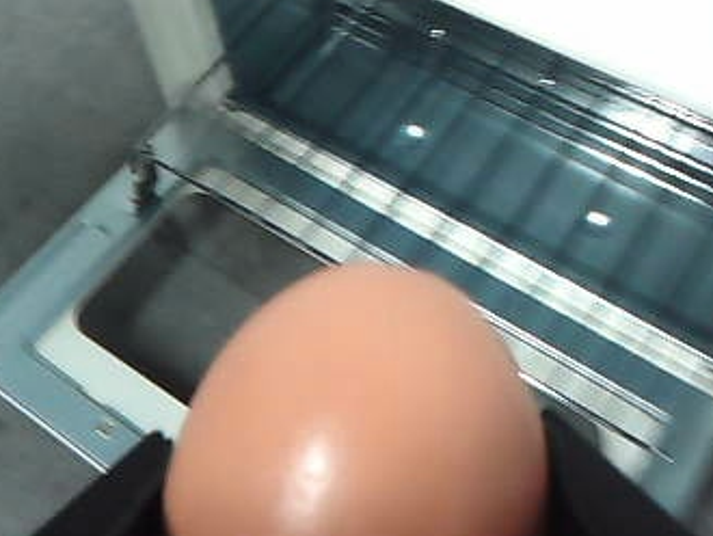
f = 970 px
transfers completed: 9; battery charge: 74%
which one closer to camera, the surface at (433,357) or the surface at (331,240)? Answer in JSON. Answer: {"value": "surface at (433,357)"}
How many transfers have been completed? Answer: So far, 9 transfers have been completed.
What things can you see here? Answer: An egg, an open oven with a windowed door, metal rods, and a grey surface.
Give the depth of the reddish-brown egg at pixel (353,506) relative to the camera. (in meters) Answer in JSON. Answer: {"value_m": 0.090}
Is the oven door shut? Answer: No, it's open.
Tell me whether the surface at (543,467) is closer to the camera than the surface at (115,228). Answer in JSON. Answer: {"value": true}
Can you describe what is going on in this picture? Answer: A smooth, rounded object sits close to the camera, with dark shapes on either side of it at the bottom of the view. Behind it is an open appliance that looks like a small oven, with its windowed door lowered and a shiny interior showing. The surface around the appliance is grey.
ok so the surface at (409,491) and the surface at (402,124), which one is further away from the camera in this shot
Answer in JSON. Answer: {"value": "surface at (402,124)"}
